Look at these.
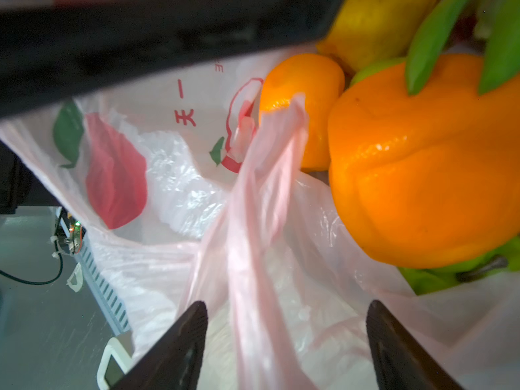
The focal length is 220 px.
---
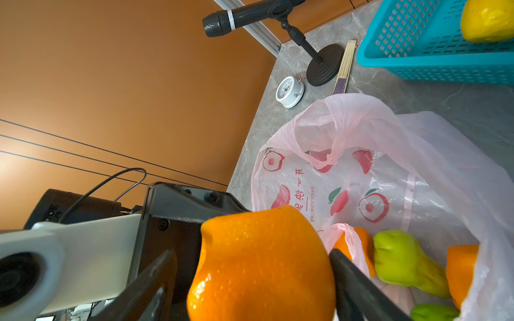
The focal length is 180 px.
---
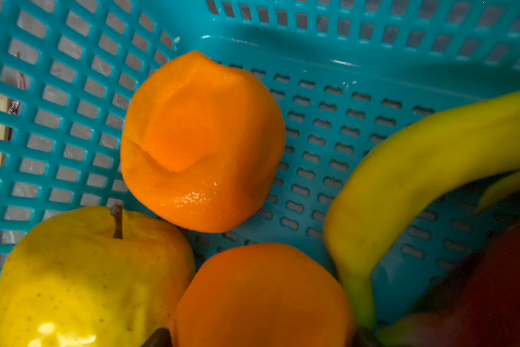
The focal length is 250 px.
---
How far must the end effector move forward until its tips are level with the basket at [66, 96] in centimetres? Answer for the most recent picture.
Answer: 6.5 cm.
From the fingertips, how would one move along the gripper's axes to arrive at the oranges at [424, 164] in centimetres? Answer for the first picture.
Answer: 4.2 cm to the right, 6.2 cm up and 0.0 cm forward.
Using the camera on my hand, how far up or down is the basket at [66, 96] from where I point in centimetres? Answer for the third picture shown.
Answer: 7.4 cm up.
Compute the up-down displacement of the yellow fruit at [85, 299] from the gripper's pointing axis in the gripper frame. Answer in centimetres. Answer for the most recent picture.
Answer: 2.1 cm up.
